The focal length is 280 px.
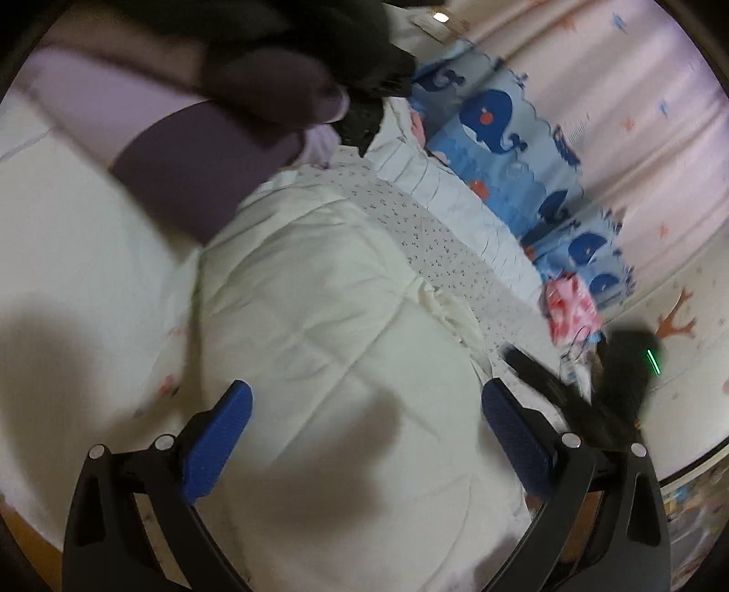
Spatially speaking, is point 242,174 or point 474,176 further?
point 474,176

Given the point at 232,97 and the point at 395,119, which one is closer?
the point at 232,97

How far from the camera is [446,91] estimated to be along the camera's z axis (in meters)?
0.747

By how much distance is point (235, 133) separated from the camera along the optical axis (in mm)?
127

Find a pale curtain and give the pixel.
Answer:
(638, 114)

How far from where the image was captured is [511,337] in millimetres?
573

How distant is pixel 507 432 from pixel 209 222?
172 mm

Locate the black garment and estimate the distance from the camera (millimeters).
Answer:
[365,73], 427 millimeters

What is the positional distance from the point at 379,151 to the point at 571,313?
0.904 m

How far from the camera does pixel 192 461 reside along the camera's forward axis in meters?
0.058

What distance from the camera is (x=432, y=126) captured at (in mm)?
842

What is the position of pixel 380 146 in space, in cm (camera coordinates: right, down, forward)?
(3.8, -41.0, 64.5)

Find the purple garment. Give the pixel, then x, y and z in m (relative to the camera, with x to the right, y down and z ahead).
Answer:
[192, 173], at (-0.090, -0.067, 0.112)

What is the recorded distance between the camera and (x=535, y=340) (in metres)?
0.724

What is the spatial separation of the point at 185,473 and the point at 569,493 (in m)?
0.102

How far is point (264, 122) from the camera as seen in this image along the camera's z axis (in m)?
0.146

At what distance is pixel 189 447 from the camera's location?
2.41 inches

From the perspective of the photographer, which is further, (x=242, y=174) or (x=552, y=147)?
(x=552, y=147)

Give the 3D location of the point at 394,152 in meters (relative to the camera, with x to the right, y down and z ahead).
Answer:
(0.077, -0.410, 0.674)

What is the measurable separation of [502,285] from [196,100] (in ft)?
2.785
